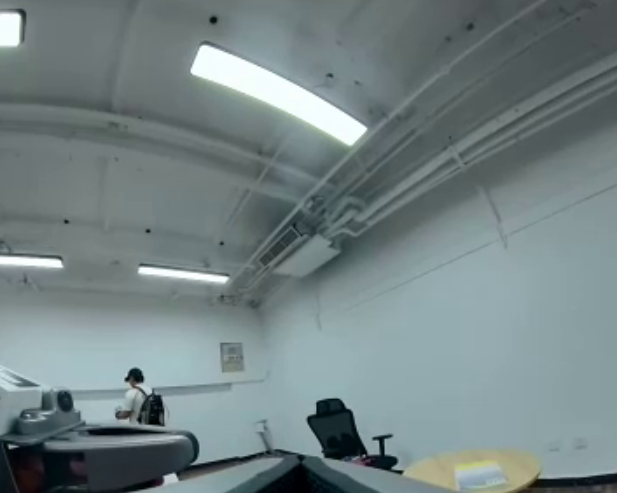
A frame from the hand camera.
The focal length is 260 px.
Q: Guess how far point (x=425, y=338) is from the lens.
A: About 2.47 meters
Q: distance from camera to point (x=305, y=147)?
A: About 2.95 meters
Q: Depth to the book at (x=485, y=479), please.
A: About 0.60 meters
Q: Estimate the distance from the camera to the yellow table at (x=523, y=465).
A: About 0.62 meters
Q: As seen in the photo, which lies farther from the camera: point (x=83, y=408) or point (x=135, y=476)?
A: Point (x=83, y=408)
Q: how far is it the yellow table at (x=523, y=465) to the book at (x=485, y=479)
A: About 0.21 meters
Q: From this vantage point, how far off is point (x=457, y=137)?
A: About 2.37 meters
